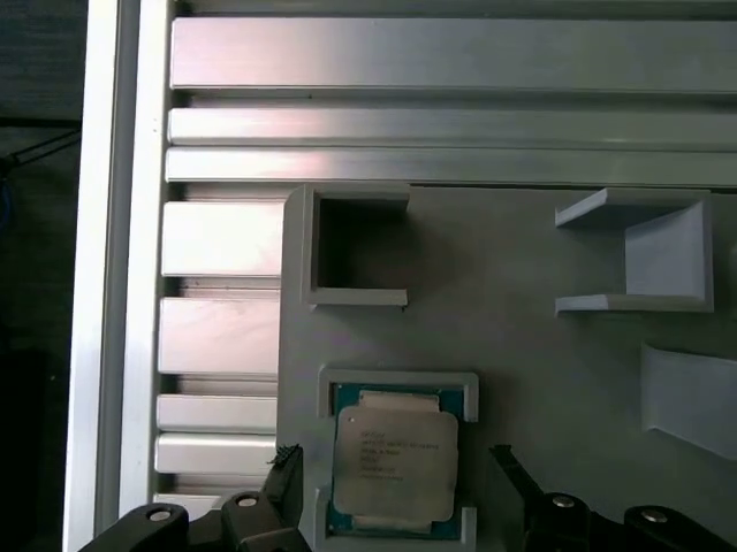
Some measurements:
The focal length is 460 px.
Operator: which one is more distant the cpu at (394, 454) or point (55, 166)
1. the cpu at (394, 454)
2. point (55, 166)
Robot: 2
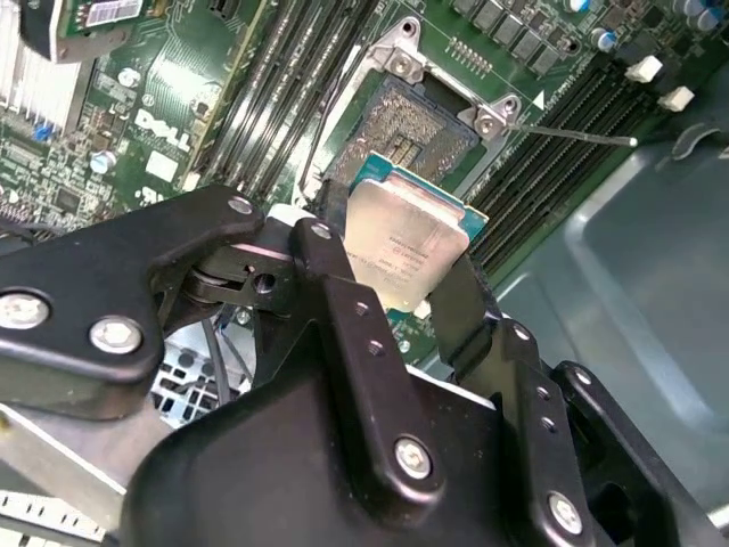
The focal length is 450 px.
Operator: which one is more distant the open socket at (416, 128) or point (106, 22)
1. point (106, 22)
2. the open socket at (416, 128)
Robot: 2
